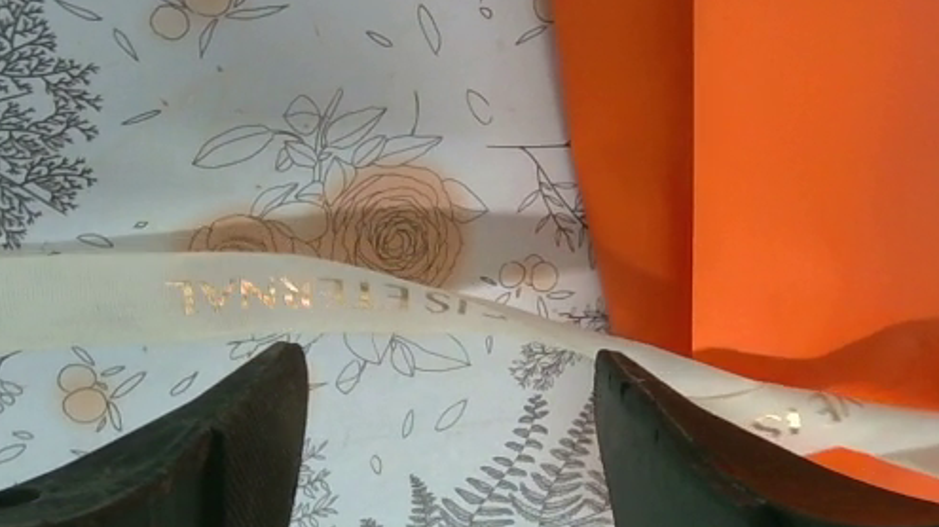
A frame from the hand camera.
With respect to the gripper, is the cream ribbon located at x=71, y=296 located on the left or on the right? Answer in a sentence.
With the gripper as reference, the cream ribbon located at x=71, y=296 sits to the left.

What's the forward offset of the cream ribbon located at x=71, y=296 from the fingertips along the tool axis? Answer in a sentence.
Moving straight along its axis, the tool tip reaches the level of the cream ribbon located at x=71, y=296 after 1.1 in.

